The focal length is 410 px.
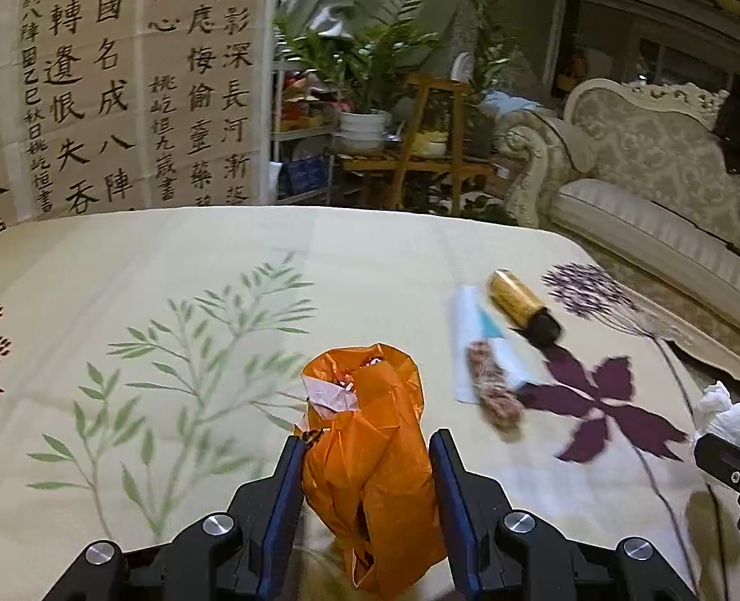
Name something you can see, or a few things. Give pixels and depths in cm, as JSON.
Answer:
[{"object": "orange bag", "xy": [369, 465], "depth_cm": 9.8}]

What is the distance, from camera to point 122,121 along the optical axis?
0.69 metres

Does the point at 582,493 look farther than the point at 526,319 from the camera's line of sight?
No

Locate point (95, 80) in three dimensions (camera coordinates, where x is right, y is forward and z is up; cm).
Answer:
(-54.6, 59.7, 46.7)

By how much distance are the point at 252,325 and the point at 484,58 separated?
1.27 m

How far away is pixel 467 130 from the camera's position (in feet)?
4.09

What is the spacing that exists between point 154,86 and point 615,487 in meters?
0.98

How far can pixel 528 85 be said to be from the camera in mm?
3312

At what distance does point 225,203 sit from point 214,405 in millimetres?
917

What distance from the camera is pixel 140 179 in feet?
2.59

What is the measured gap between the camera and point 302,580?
12.6 cm

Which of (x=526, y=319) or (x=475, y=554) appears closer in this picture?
(x=475, y=554)

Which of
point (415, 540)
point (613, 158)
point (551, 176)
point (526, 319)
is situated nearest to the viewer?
point (415, 540)

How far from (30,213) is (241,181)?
550 mm

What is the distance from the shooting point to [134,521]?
13.3 cm

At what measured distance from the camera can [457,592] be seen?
0.13 meters

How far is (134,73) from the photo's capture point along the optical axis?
656 millimetres

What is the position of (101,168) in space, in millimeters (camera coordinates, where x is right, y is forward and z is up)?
(-567, 702, 300)
